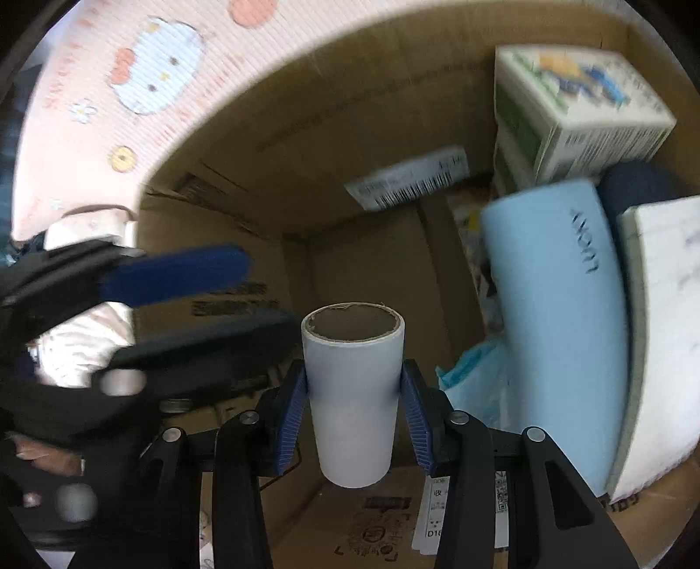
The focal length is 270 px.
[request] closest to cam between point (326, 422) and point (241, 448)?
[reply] point (241, 448)
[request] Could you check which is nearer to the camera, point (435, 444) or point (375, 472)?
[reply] point (435, 444)
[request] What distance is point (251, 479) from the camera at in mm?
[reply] 52 mm
